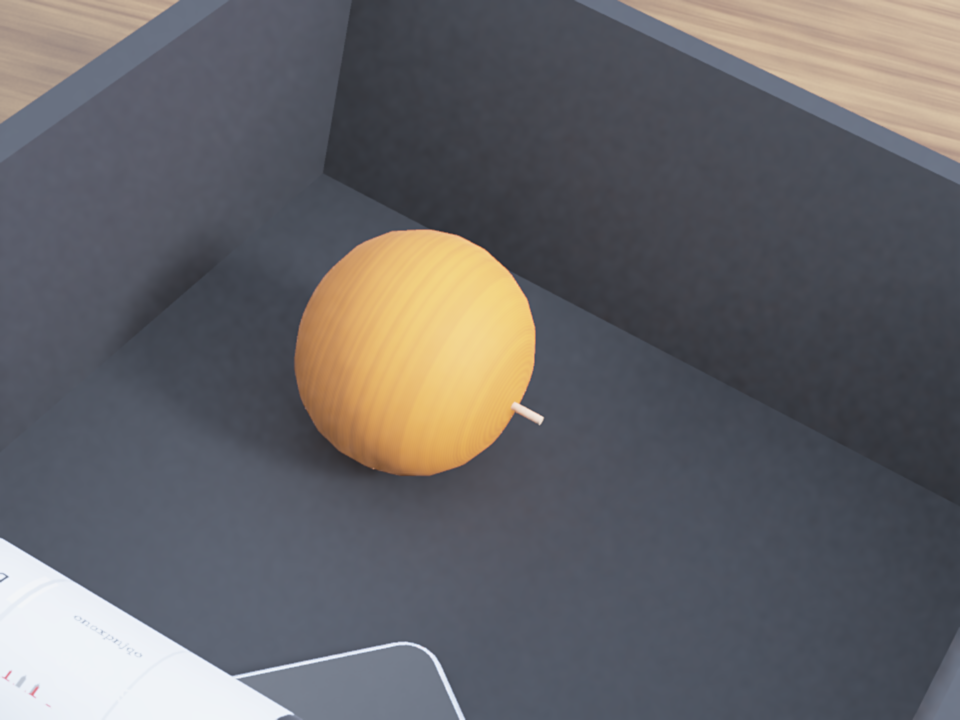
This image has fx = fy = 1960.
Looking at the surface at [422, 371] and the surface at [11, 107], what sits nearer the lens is the surface at [422, 371].
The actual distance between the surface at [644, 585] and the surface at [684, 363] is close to 0.107 meters.
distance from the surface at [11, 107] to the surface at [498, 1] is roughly 0.200 meters
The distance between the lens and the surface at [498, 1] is 0.648 meters.
